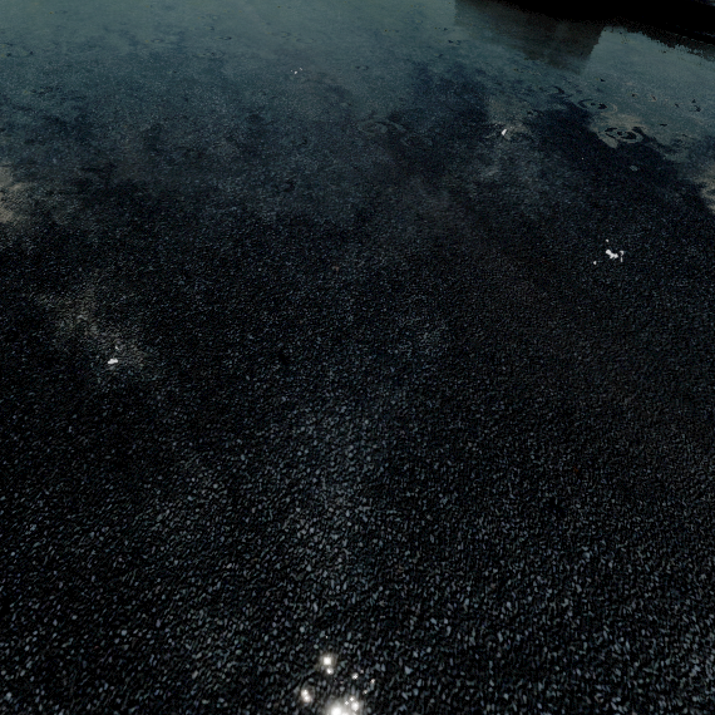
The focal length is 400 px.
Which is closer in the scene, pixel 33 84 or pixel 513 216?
pixel 513 216

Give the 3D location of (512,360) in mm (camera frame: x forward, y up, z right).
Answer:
(1467, -10, 570)

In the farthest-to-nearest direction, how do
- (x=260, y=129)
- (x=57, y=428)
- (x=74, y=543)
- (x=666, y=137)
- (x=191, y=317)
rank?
1. (x=666, y=137)
2. (x=260, y=129)
3. (x=191, y=317)
4. (x=57, y=428)
5. (x=74, y=543)

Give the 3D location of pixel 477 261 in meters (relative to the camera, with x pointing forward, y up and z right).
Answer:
(1.83, 0.45, 0.55)

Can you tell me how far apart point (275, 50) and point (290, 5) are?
2.10 m

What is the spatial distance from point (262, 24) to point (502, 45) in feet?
8.85

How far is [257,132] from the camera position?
8.59 ft

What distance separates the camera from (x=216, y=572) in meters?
1.01

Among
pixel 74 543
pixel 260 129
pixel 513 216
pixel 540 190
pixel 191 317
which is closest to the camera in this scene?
pixel 74 543

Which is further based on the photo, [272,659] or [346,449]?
[346,449]

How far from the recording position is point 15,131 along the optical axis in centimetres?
248

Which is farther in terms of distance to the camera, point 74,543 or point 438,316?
point 438,316

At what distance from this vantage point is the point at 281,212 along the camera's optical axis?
2.02m

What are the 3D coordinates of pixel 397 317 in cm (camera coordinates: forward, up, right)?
(158, 16, 16)

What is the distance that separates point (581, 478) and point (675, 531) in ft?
0.84

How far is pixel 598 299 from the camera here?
170 centimetres

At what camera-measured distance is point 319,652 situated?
91 centimetres

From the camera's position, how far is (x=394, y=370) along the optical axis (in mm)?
1418

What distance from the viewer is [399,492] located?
1.15m

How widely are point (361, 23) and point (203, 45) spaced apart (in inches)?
80.1

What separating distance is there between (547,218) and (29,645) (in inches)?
98.3

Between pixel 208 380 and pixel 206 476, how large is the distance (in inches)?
13.3

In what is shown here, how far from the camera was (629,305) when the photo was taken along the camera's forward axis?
1.68 metres
